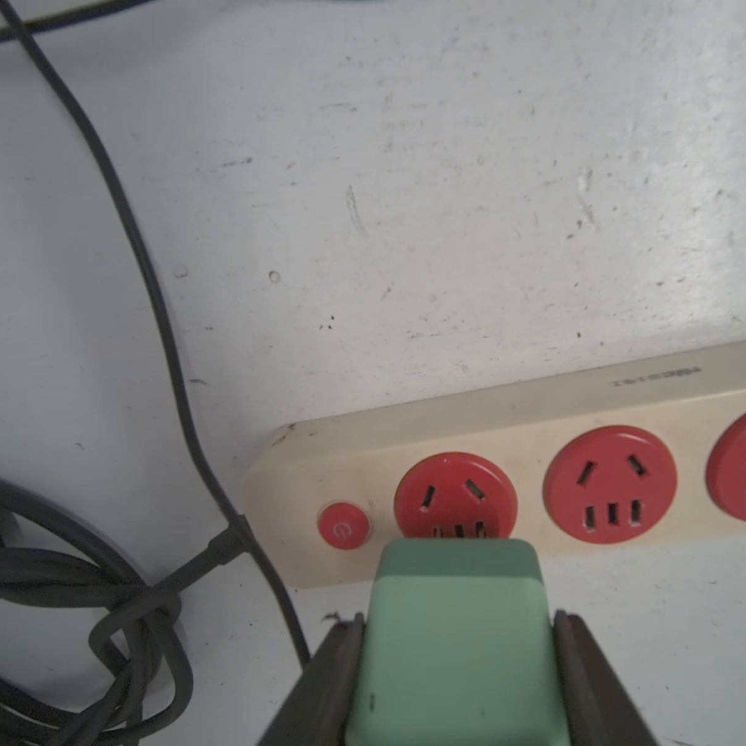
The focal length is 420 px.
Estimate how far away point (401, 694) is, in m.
0.074
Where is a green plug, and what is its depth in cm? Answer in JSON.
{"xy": [455, 613], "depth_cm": 8.5}
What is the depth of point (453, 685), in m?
0.075
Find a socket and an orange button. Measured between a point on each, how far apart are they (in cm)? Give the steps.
Socket: at (455, 495), depth ≈ 12.0 cm
Orange button: at (344, 526), depth ≈ 12.7 cm
Gap across the image ≈ 3.5 cm
Depth gap = 12.7 - 12.0 = 0.7 cm
Distance = √(gap across the image² + depth gap²) = √(3.5² + 0.7²) = 3.6 cm
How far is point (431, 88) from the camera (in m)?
0.111
